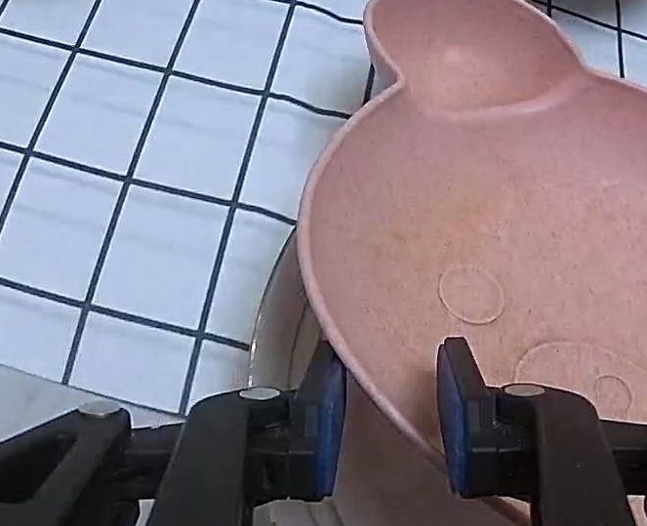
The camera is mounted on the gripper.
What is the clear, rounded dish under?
The pink plate

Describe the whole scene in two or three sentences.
A pink plate with a rounded, ear-like section and raised circles on its surface sits over a clear, rounded dish. Beneath them is a white cloth with a dark grid pattern. Two black gripper fingers with blue pads reach in from the bottom, on either side of the plate's rim.

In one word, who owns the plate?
Unknown

What's the straight distance from the surface at (x=59, y=179) over to the surface at (x=458, y=143) (inches)? Just the number.
5.4

need distance the surface at (x=223, y=325) to the pink bear-shaped plate at (x=595, y=236)
I need it in inches. Just the number.
4.7

